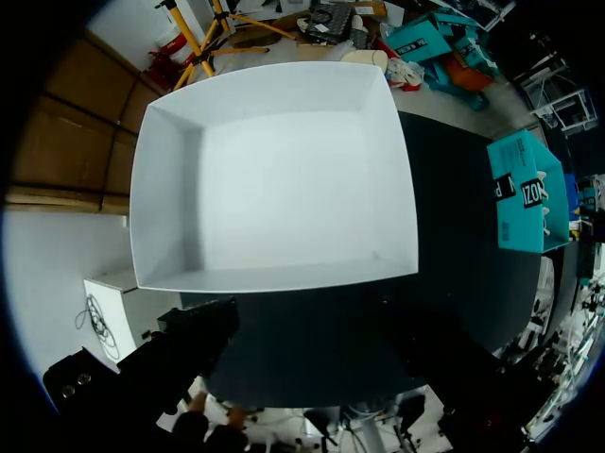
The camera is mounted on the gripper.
- How much distance separates the camera from pixel 204,236? Give it in m. No need to be exact.
- Roughly 0.34 m from the viewpoint.
- How much distance separates the camera from pixel 337,196? Give it in m. No need to be exact.
- Roughly 0.34 m from the viewpoint.
- How much distance separates the camera from pixel 287,299? Give it in m. No need to be exact.
- Roughly 0.35 m from the viewpoint.
- How much distance separates the camera from pixel 316,190? Give it in m. No need to be exact.
- Roughly 0.34 m from the viewpoint.
- How much distance separates the camera from pixel 246,380? Give it in m. No need to be exact.
- Roughly 0.35 m from the viewpoint.
